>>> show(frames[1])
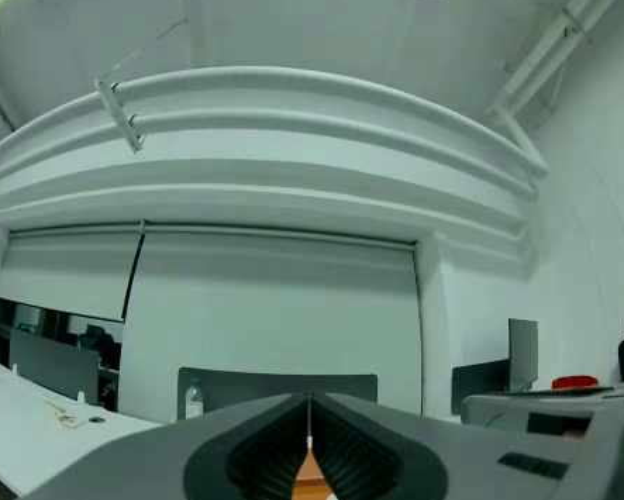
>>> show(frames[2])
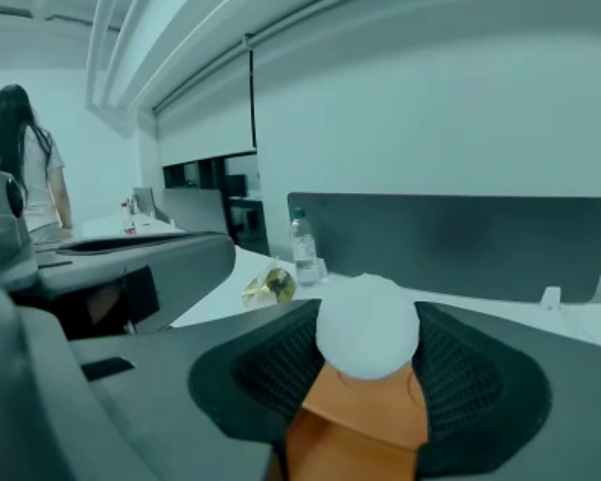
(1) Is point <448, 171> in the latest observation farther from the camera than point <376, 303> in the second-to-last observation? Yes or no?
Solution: no
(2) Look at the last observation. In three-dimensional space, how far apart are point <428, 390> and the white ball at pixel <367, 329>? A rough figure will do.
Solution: roughly 38 millimetres
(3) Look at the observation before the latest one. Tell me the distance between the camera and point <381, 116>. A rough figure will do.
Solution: roughly 1528 millimetres
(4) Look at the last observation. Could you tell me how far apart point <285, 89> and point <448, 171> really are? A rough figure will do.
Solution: roughly 803 millimetres
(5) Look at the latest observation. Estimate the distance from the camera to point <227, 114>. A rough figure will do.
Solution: roughly 1310 millimetres
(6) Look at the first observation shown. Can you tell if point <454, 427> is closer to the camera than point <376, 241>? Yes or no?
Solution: yes
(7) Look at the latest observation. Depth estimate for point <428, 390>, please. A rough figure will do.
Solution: roughly 83 millimetres
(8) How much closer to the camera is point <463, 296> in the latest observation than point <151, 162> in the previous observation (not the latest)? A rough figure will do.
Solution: 567 millimetres
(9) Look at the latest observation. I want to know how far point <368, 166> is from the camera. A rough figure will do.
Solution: roughly 766 millimetres
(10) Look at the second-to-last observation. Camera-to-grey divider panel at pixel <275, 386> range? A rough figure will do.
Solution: roughly 697 millimetres
